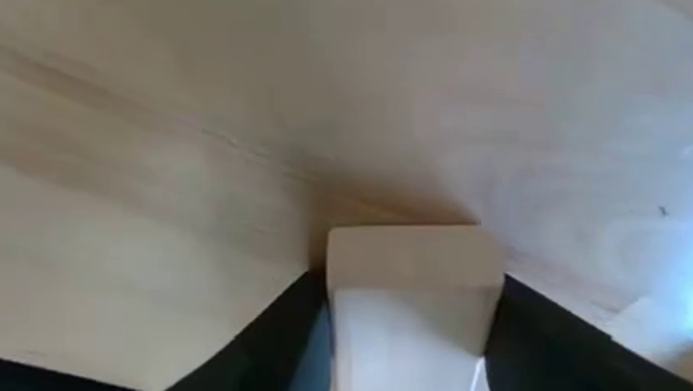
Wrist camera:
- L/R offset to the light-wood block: 2mm to the left
